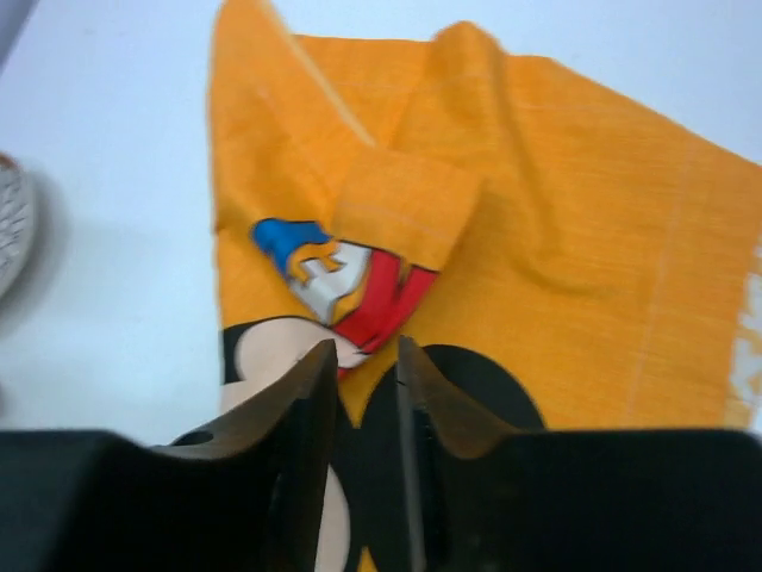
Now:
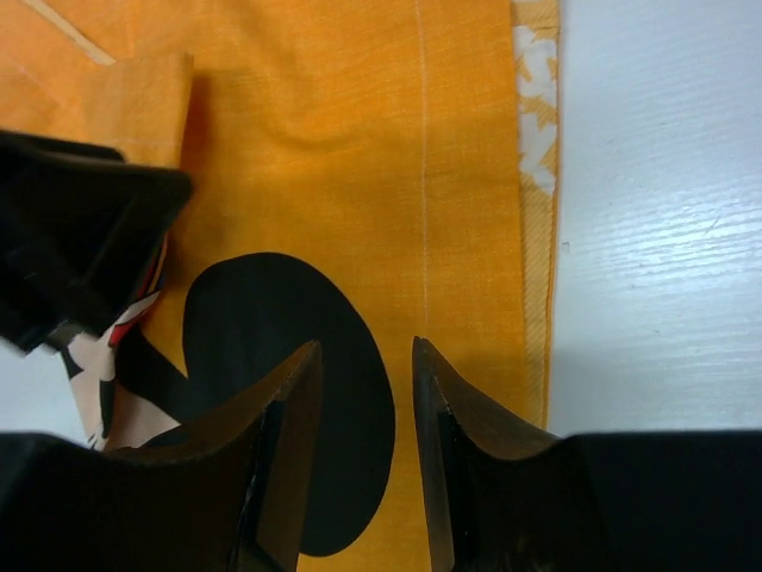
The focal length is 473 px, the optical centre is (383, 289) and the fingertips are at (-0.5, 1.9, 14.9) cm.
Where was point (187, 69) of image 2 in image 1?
[481, 189]
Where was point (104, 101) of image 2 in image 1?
[384, 176]
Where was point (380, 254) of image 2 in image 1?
[584, 396]
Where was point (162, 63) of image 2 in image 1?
[463, 175]
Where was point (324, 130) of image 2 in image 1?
[563, 277]
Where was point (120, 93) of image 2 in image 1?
[413, 181]
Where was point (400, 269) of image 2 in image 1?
[600, 416]
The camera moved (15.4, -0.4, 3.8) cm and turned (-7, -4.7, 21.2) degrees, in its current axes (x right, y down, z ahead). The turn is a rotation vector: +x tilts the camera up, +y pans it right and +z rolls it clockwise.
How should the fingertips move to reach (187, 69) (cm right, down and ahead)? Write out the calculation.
Same point in image 1: (481, 189)
Lens distortion: small
Without the rotation = (481, 189) rotated by (7, 4.7, -21.2) degrees = (469, 87)
Shift in x = 469 - 187 = 282 px
Pixels from centre = 469 - 383 = 86 px
Depth = (focal length * move right - pixels from centre * move ahead) / shift = (473 * 15.4 - 86 * 3.8) / 282 = (7284.2 - 326.8) / 282 = 6957.4 / 282 = 24.7 cm
Right of the camera ≈ -10.3 cm
Down from the camera ≈ -11.6 cm
From the fingertips = (right, down, depth) - fingertips = (-10.3, -11.6, 24.7) - (-0.5, 1.9, 14.9) = (-9.8, -13.5, 9.8) cm
Between the fingers? no
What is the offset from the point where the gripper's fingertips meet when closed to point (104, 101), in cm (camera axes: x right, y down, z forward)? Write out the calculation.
Same point in image 1: (384, 176)
Lens distortion: small
Without the rotation = (384, 176) rotated by (7, 4.7, -21.2) degrees = (369, 115)
Shift in x = 369 - 104 = 265 px
Pixels from centre = 369 - 383 = -14 px
Depth = (focal length * move right - pixels from centre * move ahead) / shift = (473 * 15.4 - (-14) * 3.8) / 265 = (7284.2 - (-53.2)) / 265 = 7337.4 / 265 = 27.7 cm
Right of the camera ≈ -16.6 cm
Down from the camera ≈ -11.2 cm
From the fingertips = (right, down, depth) - fingertips = (-16.6, -11.2, 27.7) - (-0.5, 1.9, 14.9) = (-16.1, -13.1, 12.8) cm
Between the fingers? no
